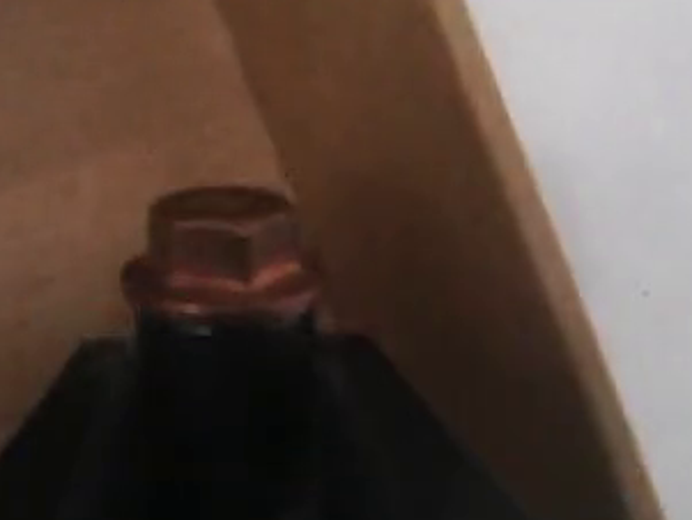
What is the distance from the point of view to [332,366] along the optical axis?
10.7cm

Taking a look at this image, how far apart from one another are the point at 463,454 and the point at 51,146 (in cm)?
8.4

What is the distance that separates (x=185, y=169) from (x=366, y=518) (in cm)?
8.2

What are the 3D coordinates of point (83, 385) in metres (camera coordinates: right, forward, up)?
(-0.023, 0.102, -0.011)

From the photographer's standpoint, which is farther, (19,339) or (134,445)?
(19,339)

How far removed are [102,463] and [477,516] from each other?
0.029 m

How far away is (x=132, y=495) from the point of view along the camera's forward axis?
10.5cm

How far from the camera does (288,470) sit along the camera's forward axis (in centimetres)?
10.7

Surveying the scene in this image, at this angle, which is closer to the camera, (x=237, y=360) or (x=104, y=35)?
(x=237, y=360)

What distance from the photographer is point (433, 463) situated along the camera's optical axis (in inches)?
3.63

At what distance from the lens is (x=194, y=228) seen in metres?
0.103

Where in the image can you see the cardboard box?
[442, 176]

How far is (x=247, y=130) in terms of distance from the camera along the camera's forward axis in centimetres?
16.6

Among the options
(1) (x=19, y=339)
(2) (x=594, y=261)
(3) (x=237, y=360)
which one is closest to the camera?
(3) (x=237, y=360)

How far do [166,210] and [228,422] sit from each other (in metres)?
0.020

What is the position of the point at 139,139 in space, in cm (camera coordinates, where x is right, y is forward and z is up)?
(-2.9, 16.0, 1.7)

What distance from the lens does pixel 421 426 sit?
0.098 m

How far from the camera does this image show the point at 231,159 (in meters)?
0.164
